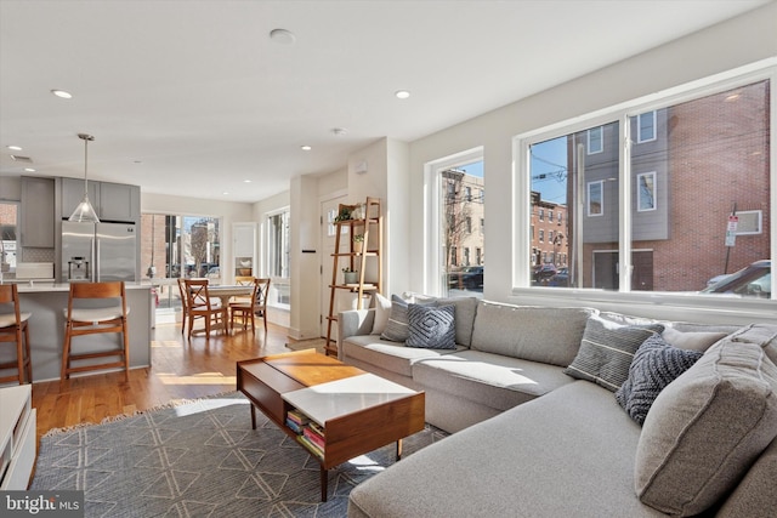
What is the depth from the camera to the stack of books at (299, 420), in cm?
193.8
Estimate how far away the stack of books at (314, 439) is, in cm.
179.7
